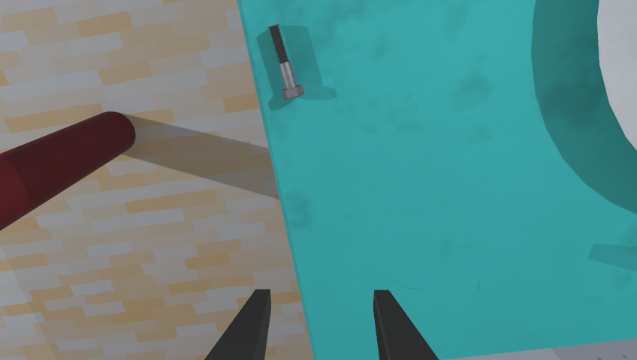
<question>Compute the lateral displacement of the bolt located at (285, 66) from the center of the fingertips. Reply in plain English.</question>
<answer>The left/right gap between the gripper fingers and the bolt located at (285, 66) measures 1.5 centimetres left.</answer>
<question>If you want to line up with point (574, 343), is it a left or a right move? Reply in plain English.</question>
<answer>To line up with point (574, 343), the gripper must shift right.</answer>
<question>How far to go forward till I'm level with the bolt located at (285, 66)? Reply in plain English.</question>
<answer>The remaining forward travel before the fingers are even with the bolt located at (285, 66) is 6.5 centimetres.</answer>
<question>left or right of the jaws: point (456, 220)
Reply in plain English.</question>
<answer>To line up with point (456, 220), the gripper must shift right.</answer>
